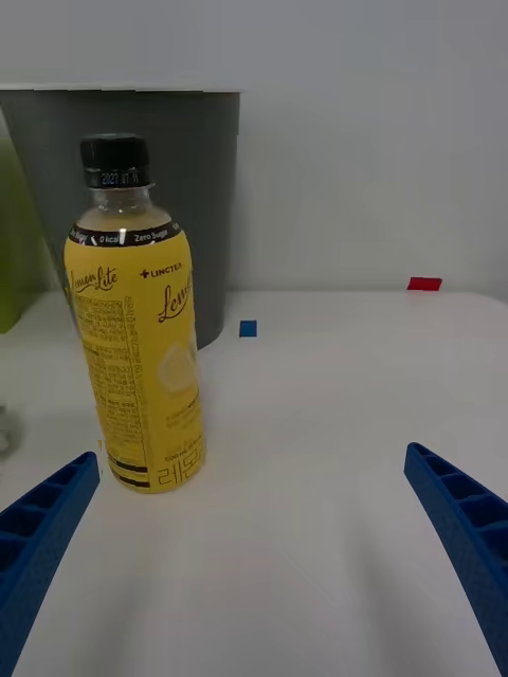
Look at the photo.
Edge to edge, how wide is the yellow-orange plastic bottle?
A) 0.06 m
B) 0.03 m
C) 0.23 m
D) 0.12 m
A)

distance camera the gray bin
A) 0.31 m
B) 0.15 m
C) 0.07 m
A)

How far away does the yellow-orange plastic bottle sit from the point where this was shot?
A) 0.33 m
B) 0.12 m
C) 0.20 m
C)

